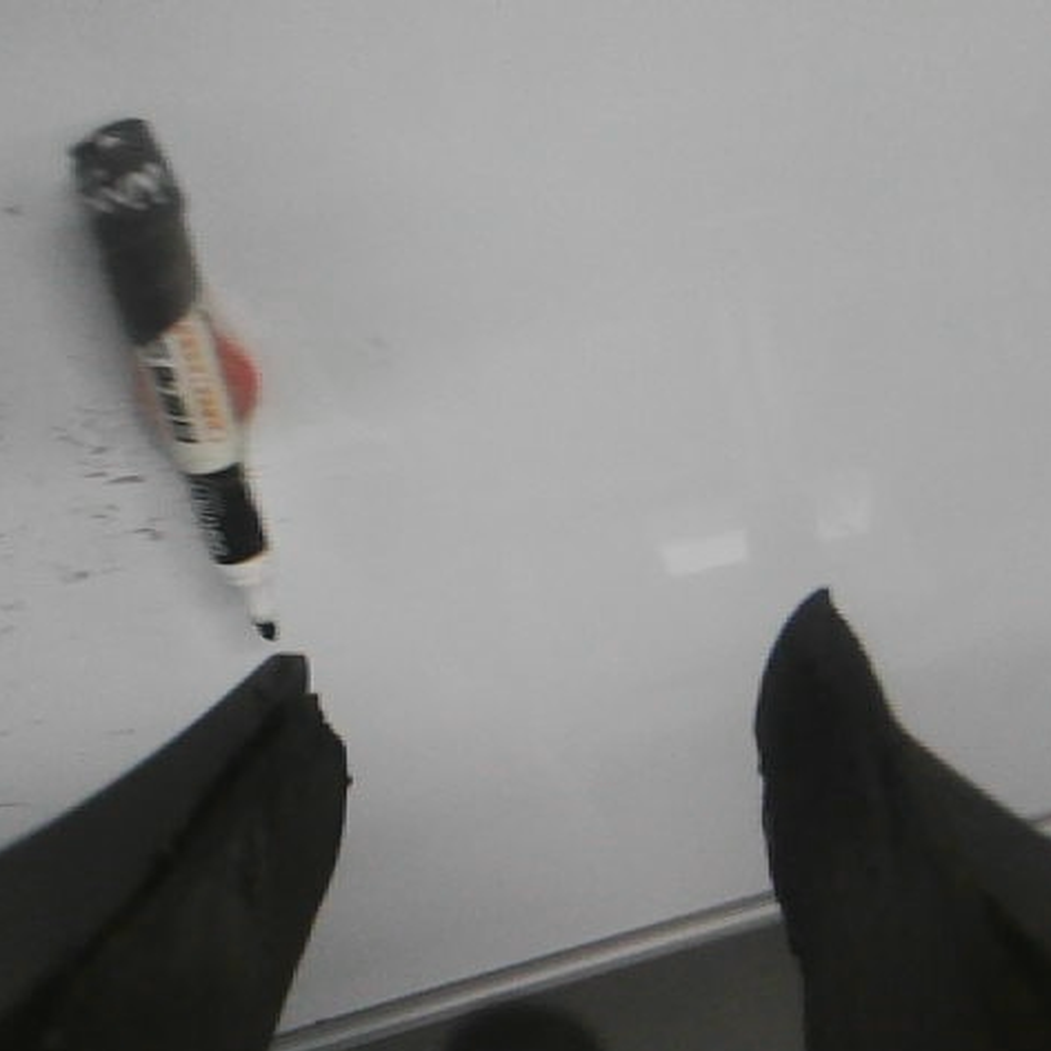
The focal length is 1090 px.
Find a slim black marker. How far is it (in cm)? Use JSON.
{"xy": [129, 189], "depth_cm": 23.0}
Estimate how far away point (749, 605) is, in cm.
35.7
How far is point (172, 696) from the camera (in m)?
0.328
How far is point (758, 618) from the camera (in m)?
0.360
